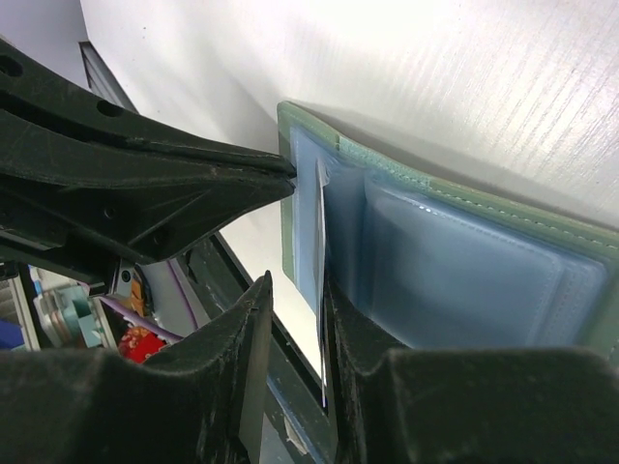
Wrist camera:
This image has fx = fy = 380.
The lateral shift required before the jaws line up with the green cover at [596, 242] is 2.9 inches right.
